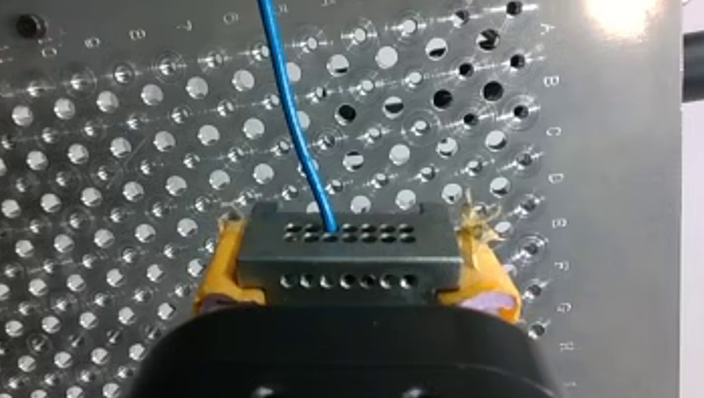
What's the camera's distance to the grey rectangular connector at (345, 233)? [inches]
The depth is 4.8 in.
What's the camera's distance to point (81, 281)? [inches]
The depth is 11.7 in.
What's the camera's distance to point (571, 304)? [inches]
The depth is 11.6 in.
What's the camera's distance to point (390, 285)? [inches]
The depth is 4.5 in.
What's the camera's distance to point (468, 112)? [inches]
The depth is 10.6 in.
